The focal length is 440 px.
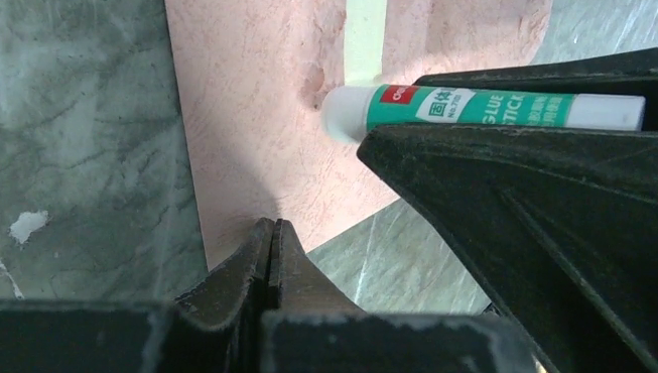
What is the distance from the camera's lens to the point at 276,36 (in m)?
0.124

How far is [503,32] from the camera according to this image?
0.192 m

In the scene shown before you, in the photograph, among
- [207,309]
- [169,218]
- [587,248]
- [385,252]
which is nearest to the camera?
[207,309]

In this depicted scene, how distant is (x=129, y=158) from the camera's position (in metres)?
0.107

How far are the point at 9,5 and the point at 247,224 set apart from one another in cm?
8.9

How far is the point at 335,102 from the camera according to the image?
129mm

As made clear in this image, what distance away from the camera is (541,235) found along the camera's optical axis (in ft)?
0.318

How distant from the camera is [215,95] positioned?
0.385ft

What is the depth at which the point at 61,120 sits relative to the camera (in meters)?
0.093

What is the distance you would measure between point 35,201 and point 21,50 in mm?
34

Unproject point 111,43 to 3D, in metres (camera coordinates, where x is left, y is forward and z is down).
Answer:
(0.050, 0.094, -0.033)

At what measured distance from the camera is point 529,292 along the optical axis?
10.8 cm

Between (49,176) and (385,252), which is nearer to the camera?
(49,176)

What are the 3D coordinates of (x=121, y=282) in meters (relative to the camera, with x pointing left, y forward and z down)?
(0.059, 0.119, 0.027)

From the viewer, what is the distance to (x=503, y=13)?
0.615 feet

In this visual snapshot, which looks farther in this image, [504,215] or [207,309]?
[504,215]

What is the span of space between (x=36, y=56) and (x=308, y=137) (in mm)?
84

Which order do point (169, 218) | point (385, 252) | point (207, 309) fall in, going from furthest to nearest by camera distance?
point (385, 252) > point (169, 218) > point (207, 309)

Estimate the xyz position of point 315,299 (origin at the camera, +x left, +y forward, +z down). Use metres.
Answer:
(0.003, 0.081, 0.021)

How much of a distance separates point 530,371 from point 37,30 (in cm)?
10.0

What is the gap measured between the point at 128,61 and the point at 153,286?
0.219 ft

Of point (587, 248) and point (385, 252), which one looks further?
point (385, 252)
